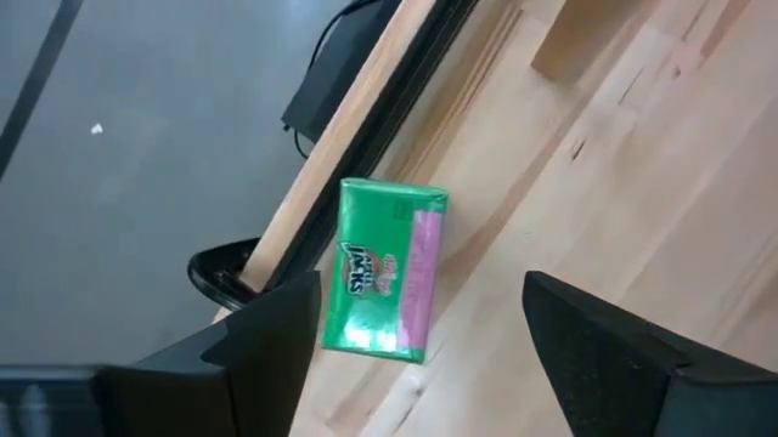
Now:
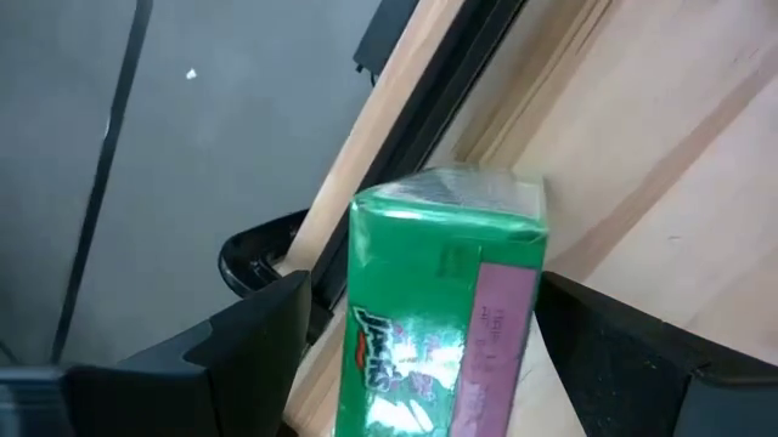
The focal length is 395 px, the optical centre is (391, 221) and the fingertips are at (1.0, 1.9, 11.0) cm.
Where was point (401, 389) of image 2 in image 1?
[370, 291]
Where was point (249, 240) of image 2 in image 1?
[212, 257]
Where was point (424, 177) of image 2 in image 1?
[373, 179]
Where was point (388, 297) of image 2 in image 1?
[365, 233]
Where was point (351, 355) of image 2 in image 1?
[339, 273]
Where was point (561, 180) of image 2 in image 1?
[454, 199]
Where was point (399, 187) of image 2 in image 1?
[364, 180]
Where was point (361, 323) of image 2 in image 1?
[347, 252]
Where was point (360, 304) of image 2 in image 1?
[346, 240]
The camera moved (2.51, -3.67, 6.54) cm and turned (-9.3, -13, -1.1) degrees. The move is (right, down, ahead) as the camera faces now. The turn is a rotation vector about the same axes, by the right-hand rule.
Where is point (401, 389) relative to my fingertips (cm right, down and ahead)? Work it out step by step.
In image 1: (370, 291)
Lens distortion: small
Corrected for the turn = (370, 291) rotated by (9.3, 13, 1.1) degrees = (459, 227)
Shift in y = 227 − 389 = -162 px
Pixels from centre = 227 − 221 = 6 px
Depth = (focal length × move down − pixels from centre × move ahead) / shift = (395 × (-3.67) − 6 × 6.54) / (-162) = (-1449.65 − 39.24) / (-162) = -1488.89 / (-162) = 9.2 cm
Right of the camera = (x − centre x) × depth / focal length = (401 − 391) × 9.2 / 395 = 0.2 cm
Down from the camera = (y − centre y) × depth / focal length = (389 − 221) × 9.2 / 395 = 3.9 cm
From the fingertips = (right, down, depth) − fingertips = (0.2, 3.9, 9.2) − (1.0, 1.9, 11.0) = (-0.8, 2.0, -1.8) cm
If I closed now, would that point be between the fingertips? maybe
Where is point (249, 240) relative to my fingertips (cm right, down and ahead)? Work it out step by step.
In image 1: (212, 257)
Lens distortion: small
Corrected for the turn = (212, 257) rotated by (9.3, 13, 1.1) degrees = (312, 190)
Shift in x = 312 − 249 = 63 px
Pixels from centre = 312 − 391 = -79 px
Depth = (focal length × move right − pixels from centre × move ahead) / shift = (395 × 2.51 − (-79) × 6.54) / 63 = (991.45 − (-516.66)) / 63 = 1508.11 / 63 = 23.9 cm
Right of the camera = (x − centre x) × depth / focal length = (249 − 391) × 23.9 / 395 = -8.6 cm
Down from the camera = (y − centre y) × depth / focal length = (240 − 221) × 23.9 / 395 = 1.1 cm
From the fingertips = (right, down, depth) − fingertips = (-8.6, 1.1, 23.9) − (1.0, 1.9, 11.0) = (-9.6, -0.8, 12.9) cm
If I closed now, would that point be between the fingertips? no
